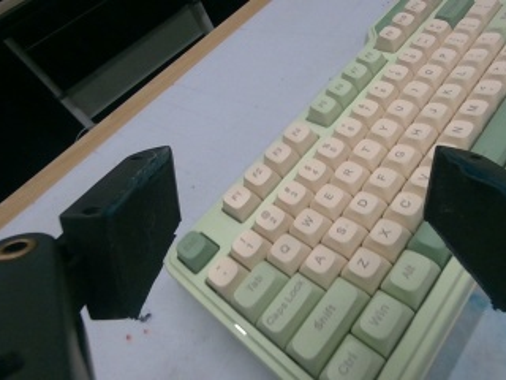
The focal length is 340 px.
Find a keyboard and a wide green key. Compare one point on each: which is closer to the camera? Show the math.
Keyboard: at (313, 260), depth ≈ 16.7 cm
Wide green key: at (328, 323), depth ≈ 14.6 cm
Comparison: 14.6 < 16.7
Closer to the camera: wide green key
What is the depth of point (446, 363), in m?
0.15
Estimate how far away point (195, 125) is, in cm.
33.9
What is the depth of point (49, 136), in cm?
145.7
